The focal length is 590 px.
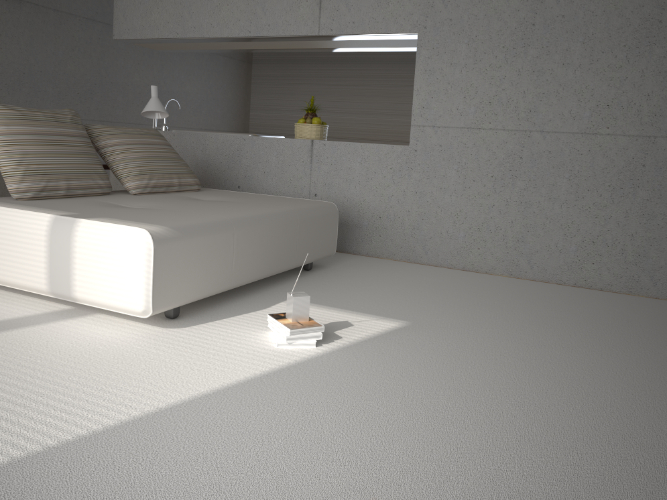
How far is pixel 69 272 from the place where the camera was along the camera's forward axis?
307cm

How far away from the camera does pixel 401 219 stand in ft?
17.0

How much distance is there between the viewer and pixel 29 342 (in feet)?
9.00

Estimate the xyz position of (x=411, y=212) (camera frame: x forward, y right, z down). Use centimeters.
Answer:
(513, 68, -33)

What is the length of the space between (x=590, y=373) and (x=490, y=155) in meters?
2.40

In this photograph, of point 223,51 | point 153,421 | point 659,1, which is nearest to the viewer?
point 153,421

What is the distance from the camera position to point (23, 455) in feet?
5.99

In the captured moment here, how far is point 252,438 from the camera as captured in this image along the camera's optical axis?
2.01 m

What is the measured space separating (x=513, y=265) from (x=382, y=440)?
10.2 feet

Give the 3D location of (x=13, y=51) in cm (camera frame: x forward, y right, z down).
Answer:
(624, -344, -213)

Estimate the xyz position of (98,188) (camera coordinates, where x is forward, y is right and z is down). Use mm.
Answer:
(4102, -1628, -431)

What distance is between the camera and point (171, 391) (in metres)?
2.33

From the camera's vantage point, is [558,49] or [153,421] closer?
[153,421]

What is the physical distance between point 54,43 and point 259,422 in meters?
6.18

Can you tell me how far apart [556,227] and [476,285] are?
84 centimetres

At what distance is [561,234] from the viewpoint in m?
4.64

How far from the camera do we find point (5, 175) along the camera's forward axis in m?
3.59

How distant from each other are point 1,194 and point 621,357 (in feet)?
20.2

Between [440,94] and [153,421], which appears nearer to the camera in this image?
[153,421]

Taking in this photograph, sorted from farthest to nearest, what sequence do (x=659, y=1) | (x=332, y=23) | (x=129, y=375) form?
(x=332, y=23) > (x=659, y=1) > (x=129, y=375)

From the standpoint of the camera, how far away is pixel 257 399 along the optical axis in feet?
7.57

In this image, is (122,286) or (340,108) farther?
(340,108)

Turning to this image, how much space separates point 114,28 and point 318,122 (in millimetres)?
2568
